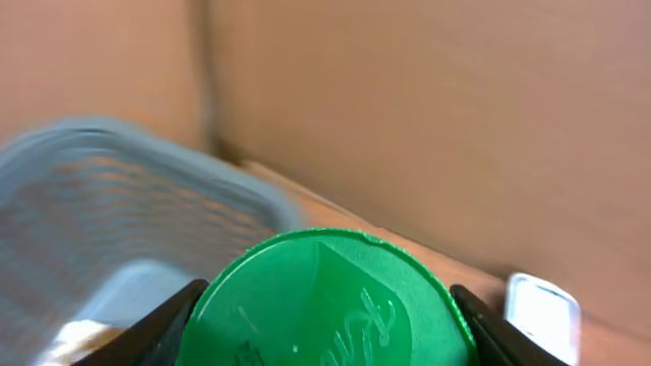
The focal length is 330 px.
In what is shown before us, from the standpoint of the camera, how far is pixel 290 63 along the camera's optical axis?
1.766 ft

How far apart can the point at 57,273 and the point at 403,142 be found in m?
0.50

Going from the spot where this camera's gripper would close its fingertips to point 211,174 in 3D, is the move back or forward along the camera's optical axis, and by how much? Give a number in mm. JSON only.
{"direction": "forward", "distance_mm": 237}

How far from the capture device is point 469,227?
603 mm

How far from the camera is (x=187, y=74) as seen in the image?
59.4 cm

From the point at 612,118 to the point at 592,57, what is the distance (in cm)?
8.3

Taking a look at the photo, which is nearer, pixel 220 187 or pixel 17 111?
pixel 220 187

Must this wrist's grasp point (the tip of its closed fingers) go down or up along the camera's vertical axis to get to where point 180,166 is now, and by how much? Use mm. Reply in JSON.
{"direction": "up", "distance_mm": 52}

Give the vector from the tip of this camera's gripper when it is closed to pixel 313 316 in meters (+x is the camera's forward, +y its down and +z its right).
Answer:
(-0.022, -0.004, -0.002)

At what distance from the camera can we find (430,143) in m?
0.52

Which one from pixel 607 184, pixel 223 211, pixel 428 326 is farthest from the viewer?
pixel 607 184

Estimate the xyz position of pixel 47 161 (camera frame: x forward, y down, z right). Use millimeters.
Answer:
(328, -23, -281)

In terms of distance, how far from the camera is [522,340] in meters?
0.06

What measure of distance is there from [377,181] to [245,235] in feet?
1.05

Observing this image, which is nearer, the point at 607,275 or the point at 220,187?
the point at 220,187

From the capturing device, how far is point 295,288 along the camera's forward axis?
7.6cm

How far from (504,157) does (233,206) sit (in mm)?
388

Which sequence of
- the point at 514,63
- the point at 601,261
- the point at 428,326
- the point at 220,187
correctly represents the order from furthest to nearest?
the point at 601,261, the point at 514,63, the point at 220,187, the point at 428,326

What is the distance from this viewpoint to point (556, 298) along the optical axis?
531 millimetres

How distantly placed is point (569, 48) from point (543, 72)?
34 mm

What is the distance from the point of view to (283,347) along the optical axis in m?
0.07

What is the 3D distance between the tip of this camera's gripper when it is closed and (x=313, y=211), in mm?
578

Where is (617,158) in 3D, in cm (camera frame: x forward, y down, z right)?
(41.6, -3.3, 37.0)

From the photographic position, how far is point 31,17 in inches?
13.79

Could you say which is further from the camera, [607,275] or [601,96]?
[607,275]

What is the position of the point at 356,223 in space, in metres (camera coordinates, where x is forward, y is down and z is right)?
(0.670, 0.079, 0.059)

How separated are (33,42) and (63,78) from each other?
50 millimetres
